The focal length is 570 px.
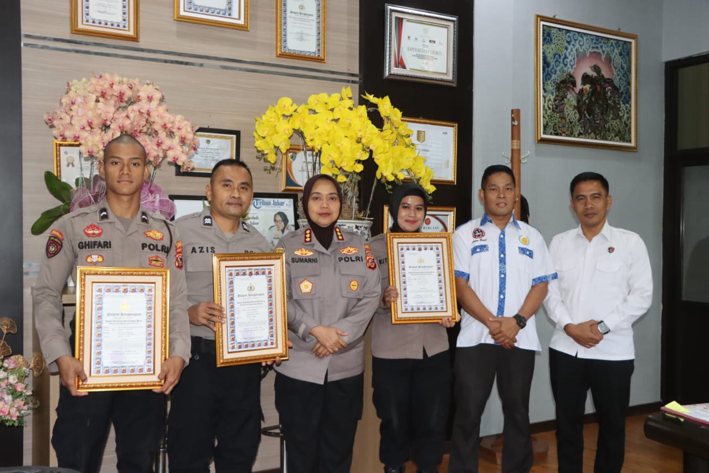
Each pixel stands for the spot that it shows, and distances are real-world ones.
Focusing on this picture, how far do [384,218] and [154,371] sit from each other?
1.85 metres

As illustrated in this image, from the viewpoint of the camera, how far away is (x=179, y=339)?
2.19 meters

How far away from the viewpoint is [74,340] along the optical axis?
85.2 inches

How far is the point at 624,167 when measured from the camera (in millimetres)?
4656

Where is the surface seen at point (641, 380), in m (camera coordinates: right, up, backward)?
(2.39, -1.20, -4.75)

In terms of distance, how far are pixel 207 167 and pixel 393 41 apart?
1.41 meters

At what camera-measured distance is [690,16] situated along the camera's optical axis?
15.1 ft

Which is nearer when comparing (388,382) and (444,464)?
(388,382)

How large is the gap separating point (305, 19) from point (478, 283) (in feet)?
6.05

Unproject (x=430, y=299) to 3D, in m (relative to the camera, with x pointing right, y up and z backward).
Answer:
(0.36, -0.30, -2.72)

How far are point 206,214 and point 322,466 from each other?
1.24 m

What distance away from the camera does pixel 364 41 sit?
11.5 feet

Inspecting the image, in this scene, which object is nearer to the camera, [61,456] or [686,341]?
[61,456]

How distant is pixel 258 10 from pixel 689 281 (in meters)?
4.00

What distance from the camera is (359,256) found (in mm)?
2637

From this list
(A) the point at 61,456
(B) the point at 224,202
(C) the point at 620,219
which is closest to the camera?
(A) the point at 61,456

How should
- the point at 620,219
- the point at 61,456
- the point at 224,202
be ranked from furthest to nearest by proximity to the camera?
the point at 620,219 → the point at 224,202 → the point at 61,456

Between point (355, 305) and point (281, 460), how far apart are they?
868 mm

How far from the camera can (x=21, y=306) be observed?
2.80 meters

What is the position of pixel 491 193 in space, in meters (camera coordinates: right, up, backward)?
(0.71, 0.22, -2.93)

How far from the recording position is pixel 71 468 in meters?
2.08

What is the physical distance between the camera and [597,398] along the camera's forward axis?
2.88 meters
